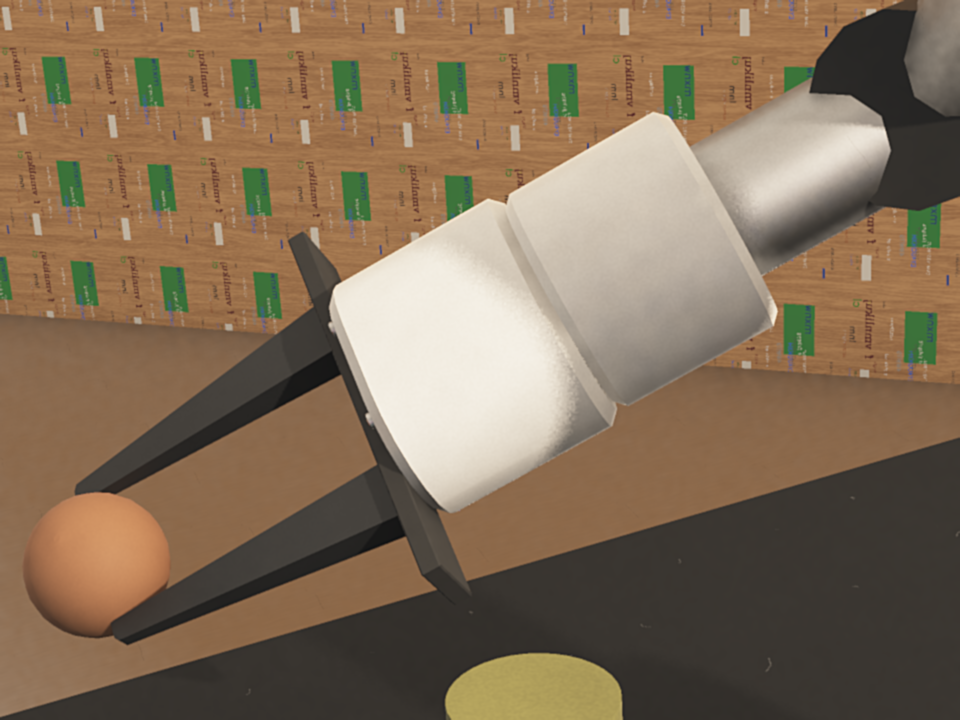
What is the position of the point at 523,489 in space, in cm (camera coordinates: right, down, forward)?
(6.5, 19.3, 266.0)

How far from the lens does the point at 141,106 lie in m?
3.330

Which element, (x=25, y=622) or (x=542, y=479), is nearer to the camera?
(x=25, y=622)

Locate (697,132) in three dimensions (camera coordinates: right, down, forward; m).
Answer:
(0.362, -0.378, 2.969)

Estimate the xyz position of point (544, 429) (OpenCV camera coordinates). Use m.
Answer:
(0.018, 0.019, 0.486)

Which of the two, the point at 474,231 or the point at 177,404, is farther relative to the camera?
the point at 177,404

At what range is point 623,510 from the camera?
2571 millimetres

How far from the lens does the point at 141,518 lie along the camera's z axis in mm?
522

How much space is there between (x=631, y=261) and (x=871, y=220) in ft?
8.278

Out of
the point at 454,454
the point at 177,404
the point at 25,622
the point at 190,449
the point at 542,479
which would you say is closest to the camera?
the point at 454,454

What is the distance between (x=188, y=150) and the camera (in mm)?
3327

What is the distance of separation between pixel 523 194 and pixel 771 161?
6.8 cm

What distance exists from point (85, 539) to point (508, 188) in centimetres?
264.3

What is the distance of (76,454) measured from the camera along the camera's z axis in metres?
2.887

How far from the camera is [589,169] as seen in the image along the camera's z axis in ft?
1.600

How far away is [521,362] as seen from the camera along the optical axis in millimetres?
479

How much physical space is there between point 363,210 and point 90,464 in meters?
0.718

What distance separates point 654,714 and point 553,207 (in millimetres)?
196

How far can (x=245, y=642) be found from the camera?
226.6cm

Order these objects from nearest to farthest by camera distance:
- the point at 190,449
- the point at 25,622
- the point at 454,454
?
the point at 454,454 < the point at 190,449 < the point at 25,622

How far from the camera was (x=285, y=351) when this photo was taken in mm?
532

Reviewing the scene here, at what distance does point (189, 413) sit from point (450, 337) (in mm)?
97
